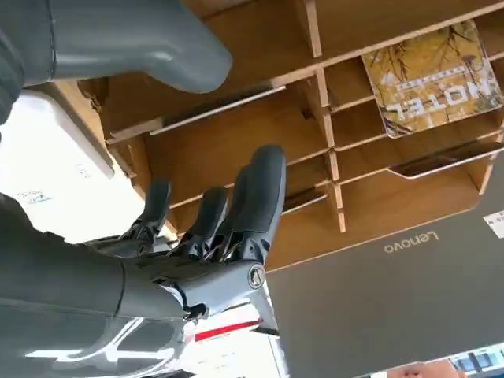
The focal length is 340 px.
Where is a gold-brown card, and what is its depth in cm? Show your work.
Position in the image: (435, 86)
Edge pixels: (376, 99), (488, 62)
Apparent span = √((488 - 376)² + (99 - 62)²) = 118 px
Actual span ≈ 5.4 cm
Distance = focal length × actual span / apparent span = 340 × 5.4 / 118 = 15.6 cm
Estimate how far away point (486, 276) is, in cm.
35.7
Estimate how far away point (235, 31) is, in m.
0.172
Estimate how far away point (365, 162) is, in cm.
20.4
